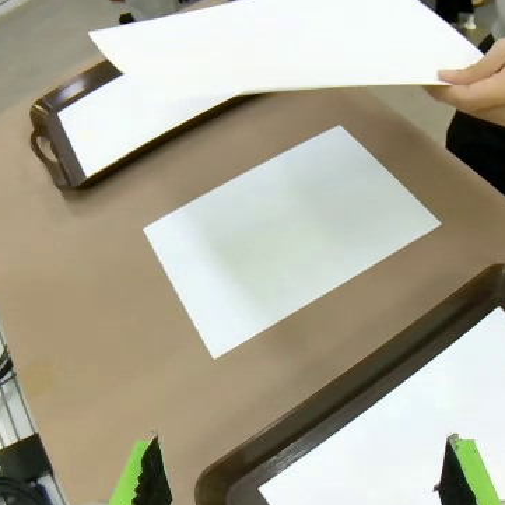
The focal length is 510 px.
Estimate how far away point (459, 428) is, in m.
0.438
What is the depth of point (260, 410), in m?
0.479
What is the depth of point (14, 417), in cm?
65.6
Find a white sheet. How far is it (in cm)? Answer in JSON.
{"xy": [304, 223], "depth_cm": 58.1}
